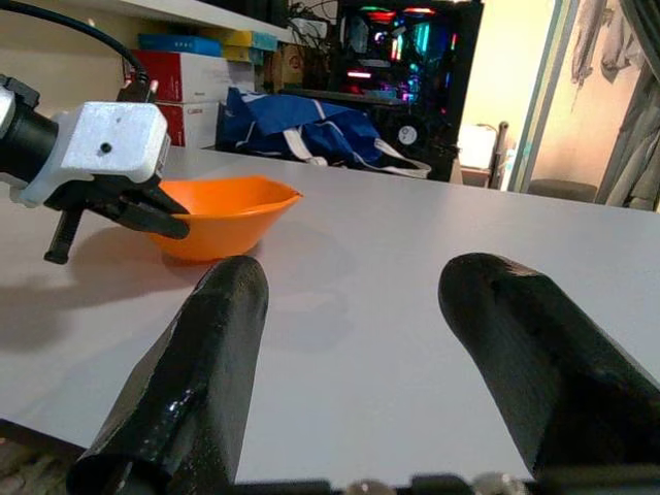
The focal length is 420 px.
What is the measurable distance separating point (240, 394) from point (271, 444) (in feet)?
0.513

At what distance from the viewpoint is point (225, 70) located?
102.0cm

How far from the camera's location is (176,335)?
0.218 ft

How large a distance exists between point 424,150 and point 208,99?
540mm

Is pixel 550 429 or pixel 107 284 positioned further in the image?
pixel 107 284

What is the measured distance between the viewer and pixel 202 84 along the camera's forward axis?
0.951 meters

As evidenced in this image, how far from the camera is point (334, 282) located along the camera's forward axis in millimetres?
386

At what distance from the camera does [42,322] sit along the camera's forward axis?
0.295m

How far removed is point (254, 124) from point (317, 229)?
0.534 m

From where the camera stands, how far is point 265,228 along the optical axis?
397 mm

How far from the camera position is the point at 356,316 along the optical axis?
1.103ft

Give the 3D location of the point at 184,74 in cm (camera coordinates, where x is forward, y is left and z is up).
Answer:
(89.2, 31.9, 36.5)

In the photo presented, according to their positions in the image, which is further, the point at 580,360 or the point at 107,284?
the point at 107,284

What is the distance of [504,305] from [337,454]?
167 mm

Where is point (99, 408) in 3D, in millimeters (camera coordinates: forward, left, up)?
(228, 128, -89)

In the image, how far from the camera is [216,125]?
1.019 meters

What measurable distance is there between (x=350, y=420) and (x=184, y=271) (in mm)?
218

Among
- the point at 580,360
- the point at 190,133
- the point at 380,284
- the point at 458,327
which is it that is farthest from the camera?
the point at 190,133

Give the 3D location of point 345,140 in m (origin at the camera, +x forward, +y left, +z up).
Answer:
(0.963, -0.030, 0.240)

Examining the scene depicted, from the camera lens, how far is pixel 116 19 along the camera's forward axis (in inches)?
35.04

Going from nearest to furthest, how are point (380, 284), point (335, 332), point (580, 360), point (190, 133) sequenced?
1. point (580, 360)
2. point (335, 332)
3. point (380, 284)
4. point (190, 133)

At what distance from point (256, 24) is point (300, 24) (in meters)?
0.320
